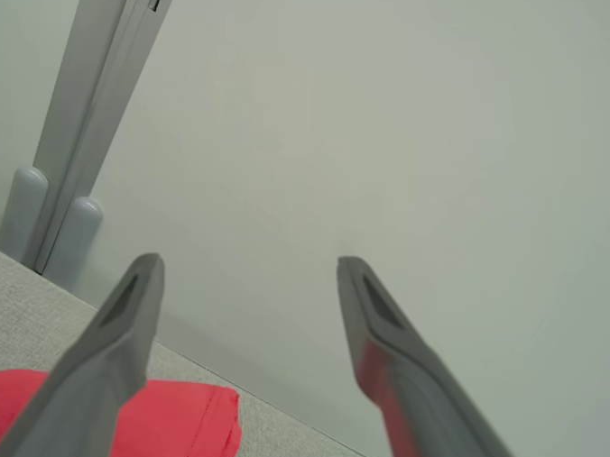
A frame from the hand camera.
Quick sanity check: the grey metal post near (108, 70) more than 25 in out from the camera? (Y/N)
N

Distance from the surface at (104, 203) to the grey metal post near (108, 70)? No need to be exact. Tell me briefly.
Around 6 in.

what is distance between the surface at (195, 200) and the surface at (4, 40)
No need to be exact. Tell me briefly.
About 10 in.

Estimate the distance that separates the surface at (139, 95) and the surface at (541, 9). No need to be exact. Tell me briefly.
Estimated: 14 in.

